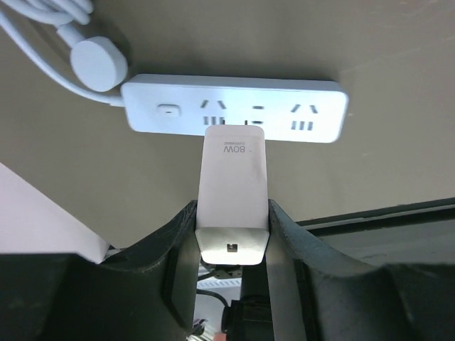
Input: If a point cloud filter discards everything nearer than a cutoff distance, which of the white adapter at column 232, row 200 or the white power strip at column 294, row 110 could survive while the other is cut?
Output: the white power strip
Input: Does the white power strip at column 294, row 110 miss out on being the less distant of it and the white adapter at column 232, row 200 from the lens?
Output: yes
